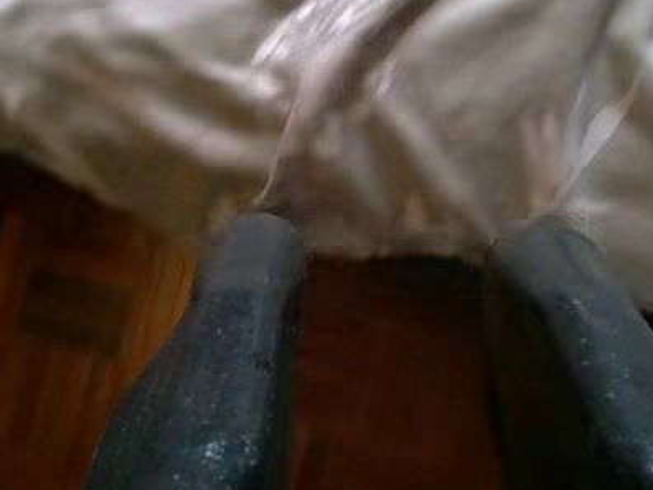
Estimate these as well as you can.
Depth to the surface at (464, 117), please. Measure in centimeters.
26.6 cm
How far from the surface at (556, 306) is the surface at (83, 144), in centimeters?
30.7 cm
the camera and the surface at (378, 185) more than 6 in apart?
yes
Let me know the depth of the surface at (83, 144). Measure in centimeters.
33.4 cm
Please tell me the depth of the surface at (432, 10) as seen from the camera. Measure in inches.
10.2 in
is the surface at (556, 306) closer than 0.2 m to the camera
yes
